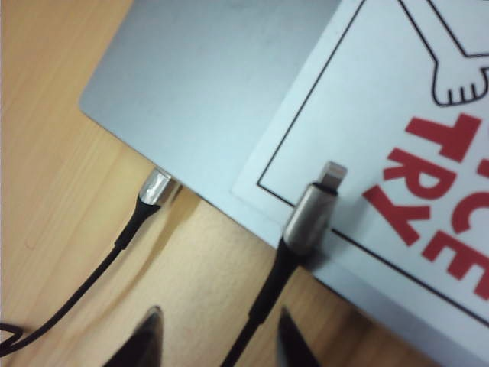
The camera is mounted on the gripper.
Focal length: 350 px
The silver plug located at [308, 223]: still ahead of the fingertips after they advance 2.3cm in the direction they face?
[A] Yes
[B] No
B
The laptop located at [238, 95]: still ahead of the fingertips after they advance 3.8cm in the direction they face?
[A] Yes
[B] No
A
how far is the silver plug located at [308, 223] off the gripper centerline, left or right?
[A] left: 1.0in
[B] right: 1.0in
B
